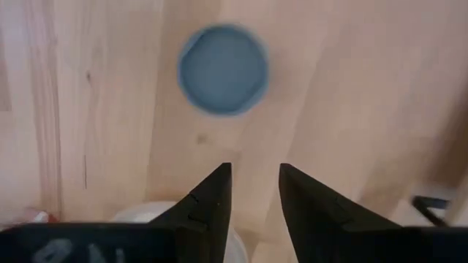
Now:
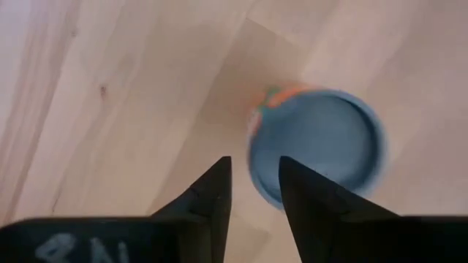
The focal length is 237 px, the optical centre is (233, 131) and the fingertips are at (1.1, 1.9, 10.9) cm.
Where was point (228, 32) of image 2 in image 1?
[157, 10]
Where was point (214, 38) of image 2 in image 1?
[149, 18]
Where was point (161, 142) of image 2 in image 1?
[140, 104]
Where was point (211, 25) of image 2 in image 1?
[144, 9]
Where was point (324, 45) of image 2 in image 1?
out of view
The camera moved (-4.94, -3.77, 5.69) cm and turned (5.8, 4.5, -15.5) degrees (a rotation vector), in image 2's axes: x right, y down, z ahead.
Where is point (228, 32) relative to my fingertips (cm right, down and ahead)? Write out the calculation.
In image 1: (157, 10)
Lens distortion: small
Without the rotation = (157, 10) rotated by (-5.8, -4.5, 15.5) degrees = (172, 19)
Disparity in x = 172 - 228 = -56 px
Pixels from centre = 172 - 233 = -61 px
Depth = (focal length × move right - pixels from centre × move ahead) / disparity = (237 × (-4.94) - (-61) × 5.69) / (-56) = (-1170.78 - (-347.09)) / (-56) = -823.69 / (-56) = 14.7 cm
Right of the camera = (x - centre x) × depth / focal length = (228 - 233) × 14.7 / 237 = -0.3 cm
Down from the camera = (y - centre y) × depth / focal length = (32 - 131) × 14.7 / 237 = -6.1 cm
From the fingertips = (right, down, depth) - fingertips = (-0.3, -6.1, 14.7) - (1.1, 1.9, 10.9) = (-1.4, -8.0, 3.8) cm
If I closed now, would that point be between the fingertips? no
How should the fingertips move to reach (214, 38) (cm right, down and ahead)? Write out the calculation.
In image 1: (149, 18)
Lens distortion: small
Without the rotation = (149, 18) rotated by (-5.8, -4.5, 15.5) degrees = (162, 23)
Disparity in x = 162 - 214 = -52 px
Pixels from centre = 162 - 233 = -71 px
Depth = (focal length × move right - pixels from centre × move ahead) / disparity = (237 × (-4.94) - (-71) × 5.69) / (-52) = (-1170.78 - (-403.99)) / (-52) = -766.79 / (-52) = 14.7 cm
Right of the camera = (x - centre x) × depth / focal length = (214 - 233) × 14.7 / 237 = -1.2 cm
Down from the camera = (y - centre y) × depth / focal length = (38 - 131) × 14.7 / 237 = -5.8 cm
From the fingertips = (right, down, depth) - fingertips = (-1.2, -5.8, 14.7) - (1.1, 1.9, 10.9) = (-2.3, -7.7, 3.8) cm
If I closed now, would that point be between the fingertips? no
